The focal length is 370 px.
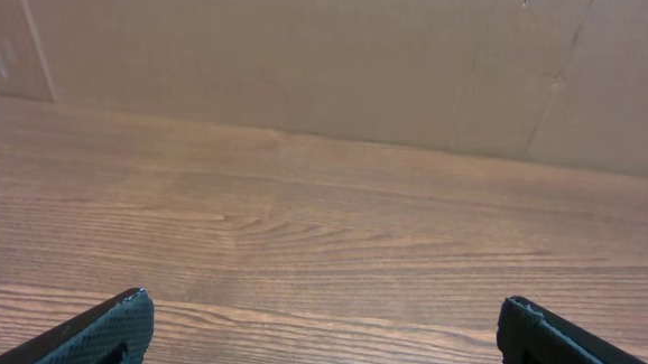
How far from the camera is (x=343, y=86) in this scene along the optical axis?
58.2 cm

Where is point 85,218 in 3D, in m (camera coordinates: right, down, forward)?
(-0.240, 0.037, 0.367)

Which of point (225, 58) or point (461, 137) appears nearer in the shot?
point (225, 58)

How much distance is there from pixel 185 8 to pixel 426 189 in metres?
0.43

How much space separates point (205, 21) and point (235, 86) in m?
0.10

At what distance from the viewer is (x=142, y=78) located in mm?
580

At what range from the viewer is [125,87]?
588 mm

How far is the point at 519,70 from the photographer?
564 millimetres

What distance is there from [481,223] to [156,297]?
14.48 inches

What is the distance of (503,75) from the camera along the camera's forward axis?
1.869ft

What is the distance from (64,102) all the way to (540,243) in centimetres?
74.0

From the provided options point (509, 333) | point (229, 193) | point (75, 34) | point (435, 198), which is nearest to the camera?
point (509, 333)

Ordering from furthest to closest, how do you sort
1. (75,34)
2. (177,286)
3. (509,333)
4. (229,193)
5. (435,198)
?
(75,34), (435,198), (229,193), (177,286), (509,333)

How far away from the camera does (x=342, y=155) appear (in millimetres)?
569

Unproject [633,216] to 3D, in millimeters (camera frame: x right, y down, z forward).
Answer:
(445, 50, 512)

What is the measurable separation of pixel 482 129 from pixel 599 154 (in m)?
0.23

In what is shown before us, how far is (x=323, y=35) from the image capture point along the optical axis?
541 millimetres

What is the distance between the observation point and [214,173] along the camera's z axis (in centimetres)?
47.6

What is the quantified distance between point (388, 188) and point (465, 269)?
0.16m

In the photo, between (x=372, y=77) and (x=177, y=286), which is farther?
(x=372, y=77)

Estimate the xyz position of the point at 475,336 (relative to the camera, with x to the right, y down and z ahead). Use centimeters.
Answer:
(12.7, 12.9, 30.0)

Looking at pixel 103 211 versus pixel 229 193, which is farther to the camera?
pixel 229 193

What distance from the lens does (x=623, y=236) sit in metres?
0.46
